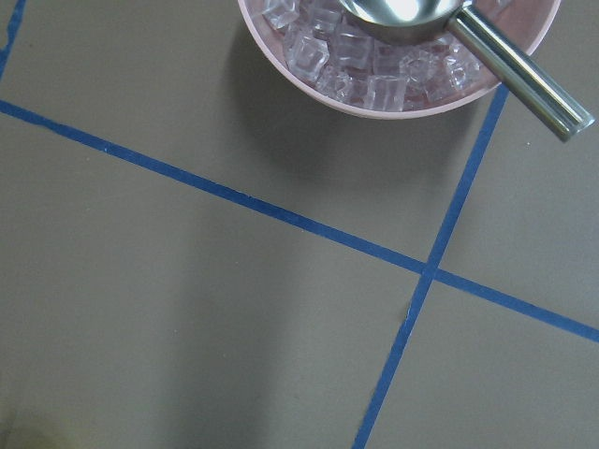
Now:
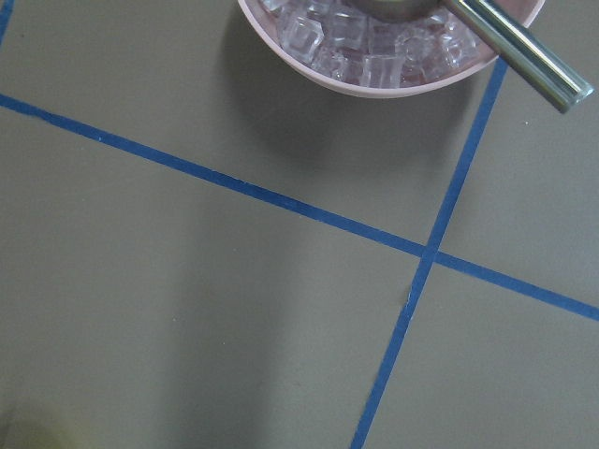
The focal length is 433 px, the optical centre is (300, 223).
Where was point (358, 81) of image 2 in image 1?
[363, 101]
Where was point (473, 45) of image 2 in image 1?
[476, 68]
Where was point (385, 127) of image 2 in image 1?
[387, 145]
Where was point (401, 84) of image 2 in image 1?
[404, 104]
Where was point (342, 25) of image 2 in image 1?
[347, 45]
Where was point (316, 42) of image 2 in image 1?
[322, 61]
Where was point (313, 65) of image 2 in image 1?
[318, 84]
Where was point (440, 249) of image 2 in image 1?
[440, 266]
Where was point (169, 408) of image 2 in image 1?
[168, 418]
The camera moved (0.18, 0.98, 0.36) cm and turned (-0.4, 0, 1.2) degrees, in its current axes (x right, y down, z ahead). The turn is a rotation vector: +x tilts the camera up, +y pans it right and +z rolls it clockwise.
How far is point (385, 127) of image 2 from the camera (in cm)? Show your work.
Same point in image 1: (387, 145)
Lens distortion: small
With the camera's turn undone = (387, 145) rotated by (0.4, 0, -1.2) degrees = (385, 140)
Parallax in y = 140 − 127 = 13 px
Pixels from centre = 140 − 223 = -83 px
Depth = (focal length × move down − pixels from centre × move ahead) / parallax = (433 × 0.98 − (-83) × 0.36) / 13 = (424.34 − (-29.88)) / 13 = 454.22 / 13 = 34.9 cm
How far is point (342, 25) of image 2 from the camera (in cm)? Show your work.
Same point in image 1: (347, 45)
Lens distortion: small
With the camera's turn undone = (347, 45) rotated by (0.4, 0, -1.2) degrees = (343, 41)
Parallax in y = 41 − 25 = 16 px
Pixels from centre = 41 − 223 = -182 px
Depth = (focal length × move down − pixels from centre × move ahead) / parallax = (433 × 0.98 − (-182) × 0.36) / 16 = (424.34 − (-65.52)) / 16 = 489.86 / 16 = 30.6 cm
